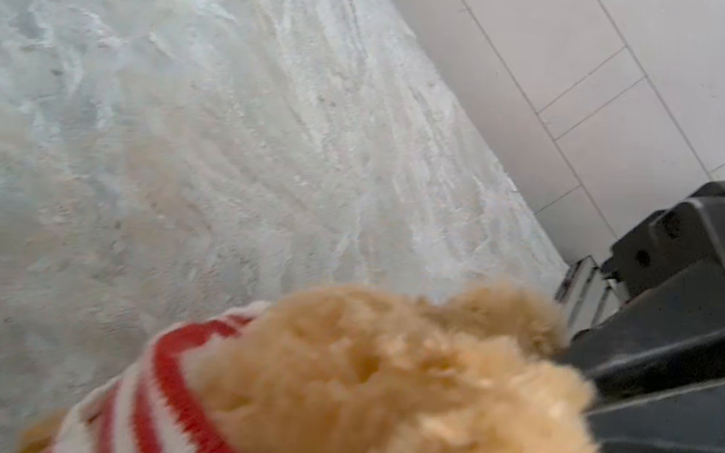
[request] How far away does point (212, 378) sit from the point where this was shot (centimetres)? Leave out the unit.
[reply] 13.9
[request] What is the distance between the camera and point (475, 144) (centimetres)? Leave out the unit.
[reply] 64.9
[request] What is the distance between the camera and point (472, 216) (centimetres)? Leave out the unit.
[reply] 57.7
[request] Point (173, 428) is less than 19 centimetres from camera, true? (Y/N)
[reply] Y
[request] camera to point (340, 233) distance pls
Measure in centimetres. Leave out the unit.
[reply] 44.4
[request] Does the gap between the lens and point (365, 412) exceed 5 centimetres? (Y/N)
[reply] Y
